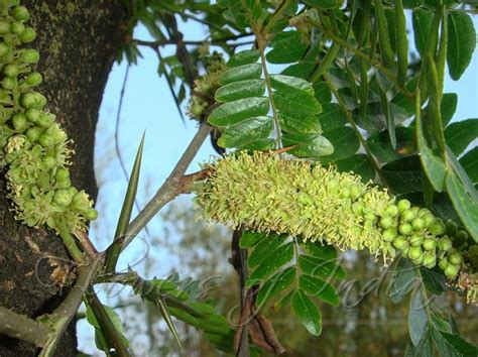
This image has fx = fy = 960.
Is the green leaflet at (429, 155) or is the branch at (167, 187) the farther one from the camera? The branch.
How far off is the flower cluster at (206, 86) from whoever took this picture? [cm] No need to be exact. 43 cm.
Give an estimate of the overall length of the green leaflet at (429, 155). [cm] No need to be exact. 3 cm.
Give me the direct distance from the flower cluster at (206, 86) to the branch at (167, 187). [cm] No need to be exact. 10 cm.
